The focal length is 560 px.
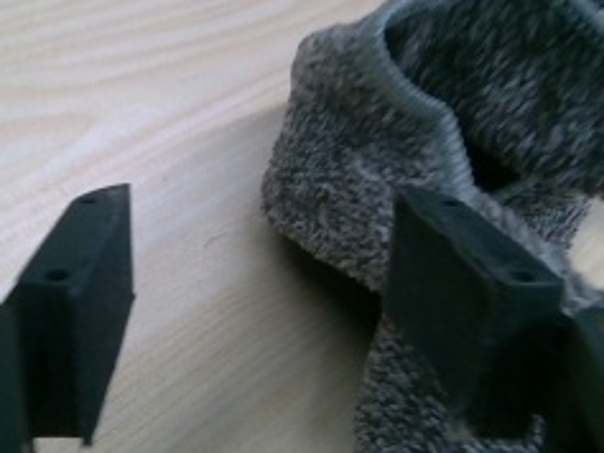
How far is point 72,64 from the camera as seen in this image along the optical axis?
0.611 feet

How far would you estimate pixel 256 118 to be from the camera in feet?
0.67

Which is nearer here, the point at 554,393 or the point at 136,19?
the point at 554,393

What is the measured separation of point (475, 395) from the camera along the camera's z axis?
0.263 ft

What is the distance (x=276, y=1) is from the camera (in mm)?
248

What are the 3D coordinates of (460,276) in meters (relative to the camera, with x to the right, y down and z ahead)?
(0.022, 0.007, 0.083)

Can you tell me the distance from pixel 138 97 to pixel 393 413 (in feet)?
0.43

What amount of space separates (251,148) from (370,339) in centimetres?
7.6

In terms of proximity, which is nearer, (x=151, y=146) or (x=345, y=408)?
(x=345, y=408)

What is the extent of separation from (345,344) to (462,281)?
0.09 m

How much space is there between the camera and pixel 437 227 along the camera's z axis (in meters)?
0.09

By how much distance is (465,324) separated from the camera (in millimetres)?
82

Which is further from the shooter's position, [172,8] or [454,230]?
[172,8]

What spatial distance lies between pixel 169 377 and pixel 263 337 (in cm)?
2.9

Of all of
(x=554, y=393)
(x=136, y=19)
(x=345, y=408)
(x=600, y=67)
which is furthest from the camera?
(x=136, y=19)

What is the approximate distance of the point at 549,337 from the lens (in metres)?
0.08

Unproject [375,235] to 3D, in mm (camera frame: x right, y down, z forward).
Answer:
(16, 2, 129)

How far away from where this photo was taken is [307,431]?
0.15m

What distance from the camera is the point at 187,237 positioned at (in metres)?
0.17

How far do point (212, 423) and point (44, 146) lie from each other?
9.9cm

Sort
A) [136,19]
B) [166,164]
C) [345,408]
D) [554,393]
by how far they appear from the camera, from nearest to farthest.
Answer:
[554,393] < [345,408] < [166,164] < [136,19]

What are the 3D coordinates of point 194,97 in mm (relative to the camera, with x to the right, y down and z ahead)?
(-39, -47, 198)

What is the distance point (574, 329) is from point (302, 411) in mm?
92
